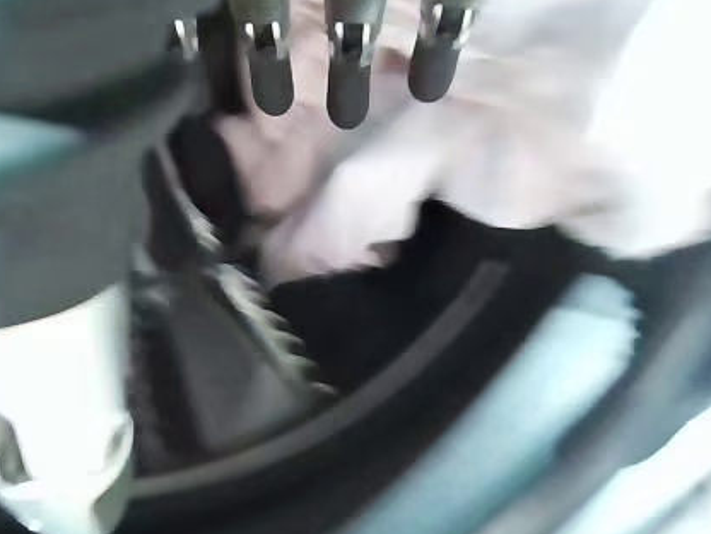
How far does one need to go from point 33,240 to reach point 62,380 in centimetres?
2.6

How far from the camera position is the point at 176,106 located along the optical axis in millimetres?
61

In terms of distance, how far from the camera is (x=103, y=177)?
0.06 metres

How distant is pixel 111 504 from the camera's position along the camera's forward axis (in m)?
0.11

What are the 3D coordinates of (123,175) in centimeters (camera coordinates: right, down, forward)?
(-2.7, -1.1, 6.0)

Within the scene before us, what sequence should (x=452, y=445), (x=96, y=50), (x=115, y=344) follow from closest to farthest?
(x=96, y=50) < (x=115, y=344) < (x=452, y=445)

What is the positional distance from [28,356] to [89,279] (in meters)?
0.01

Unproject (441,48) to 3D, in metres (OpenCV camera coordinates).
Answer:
(0.022, -0.057, 0.143)

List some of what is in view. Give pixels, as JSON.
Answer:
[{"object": "pale clothes", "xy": [528, 132]}]

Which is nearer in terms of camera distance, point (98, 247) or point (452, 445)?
point (98, 247)

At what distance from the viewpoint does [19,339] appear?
0.06m

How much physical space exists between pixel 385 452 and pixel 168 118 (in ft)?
0.76

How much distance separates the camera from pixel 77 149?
52 mm

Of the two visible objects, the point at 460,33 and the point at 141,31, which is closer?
the point at 141,31

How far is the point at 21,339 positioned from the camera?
0.06 m

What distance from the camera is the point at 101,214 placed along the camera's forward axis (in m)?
0.06

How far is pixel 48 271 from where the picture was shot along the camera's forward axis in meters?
0.06

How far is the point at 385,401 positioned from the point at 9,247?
242 mm
